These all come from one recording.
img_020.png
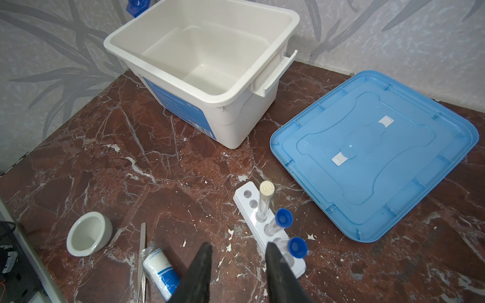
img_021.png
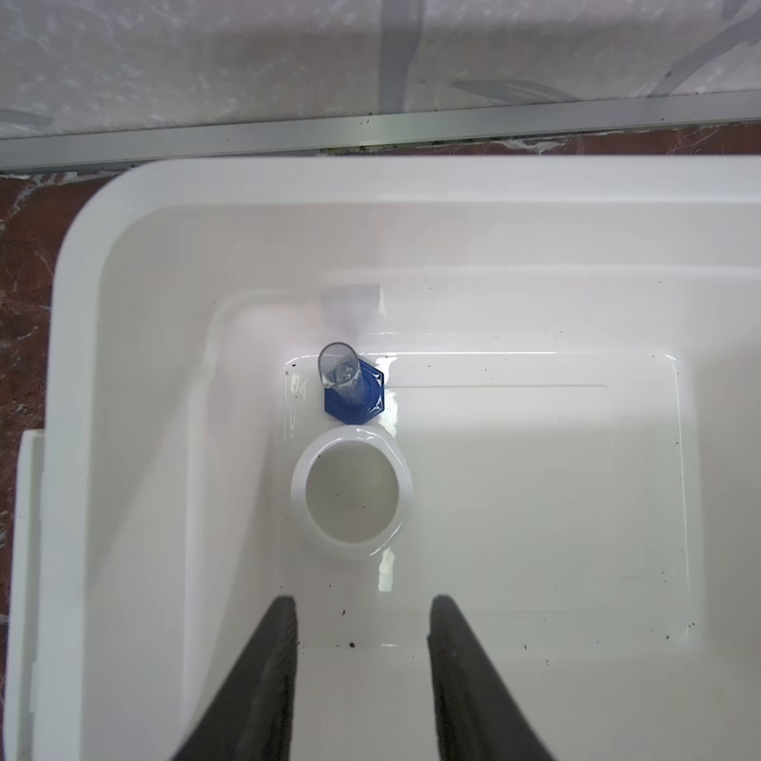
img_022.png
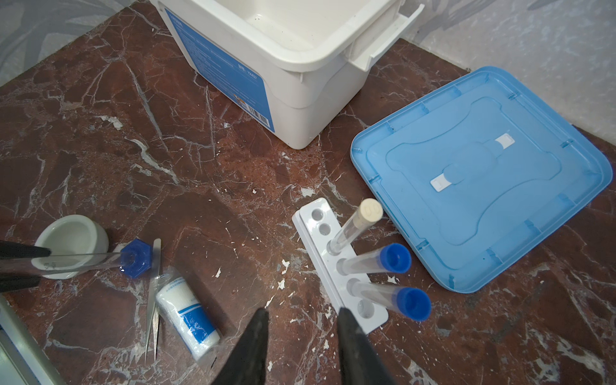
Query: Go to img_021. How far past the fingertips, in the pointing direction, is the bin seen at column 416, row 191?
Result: 6.7 cm
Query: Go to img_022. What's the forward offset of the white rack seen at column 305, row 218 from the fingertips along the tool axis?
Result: 15.5 cm
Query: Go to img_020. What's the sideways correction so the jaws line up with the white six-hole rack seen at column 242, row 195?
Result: Right 1.4 cm
